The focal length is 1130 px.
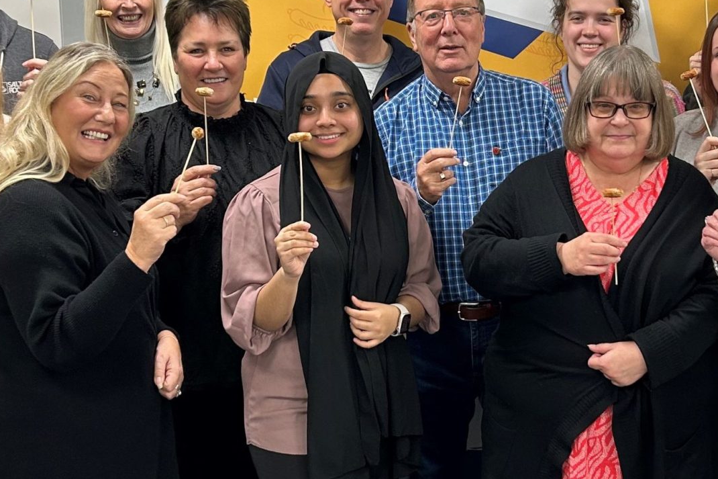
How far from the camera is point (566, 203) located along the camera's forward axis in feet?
7.50

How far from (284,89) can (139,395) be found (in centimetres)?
96

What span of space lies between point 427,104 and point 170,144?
0.64 m

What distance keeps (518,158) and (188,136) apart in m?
0.78

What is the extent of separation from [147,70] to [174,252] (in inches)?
27.8

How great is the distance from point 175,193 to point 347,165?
40cm

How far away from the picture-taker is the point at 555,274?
2195mm

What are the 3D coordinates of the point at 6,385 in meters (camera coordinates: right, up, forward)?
(-0.63, -0.26, 2.03)

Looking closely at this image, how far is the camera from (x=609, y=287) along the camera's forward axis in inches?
87.9

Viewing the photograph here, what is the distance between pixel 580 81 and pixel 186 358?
1.06 metres

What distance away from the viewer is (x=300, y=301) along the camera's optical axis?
2184mm

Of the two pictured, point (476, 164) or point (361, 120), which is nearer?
point (361, 120)

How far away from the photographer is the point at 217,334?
256 centimetres

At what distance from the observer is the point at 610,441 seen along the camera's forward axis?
225 cm

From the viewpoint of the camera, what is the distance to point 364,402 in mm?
2180

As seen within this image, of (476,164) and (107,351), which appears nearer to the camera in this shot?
(107,351)

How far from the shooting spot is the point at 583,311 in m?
2.24

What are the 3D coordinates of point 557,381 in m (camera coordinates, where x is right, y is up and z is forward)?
(0.40, -0.29, 2.26)

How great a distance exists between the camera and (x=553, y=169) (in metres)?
2.35

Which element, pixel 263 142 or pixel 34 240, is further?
pixel 263 142

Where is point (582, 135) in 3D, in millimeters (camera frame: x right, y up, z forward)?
(458, 211, 2300)
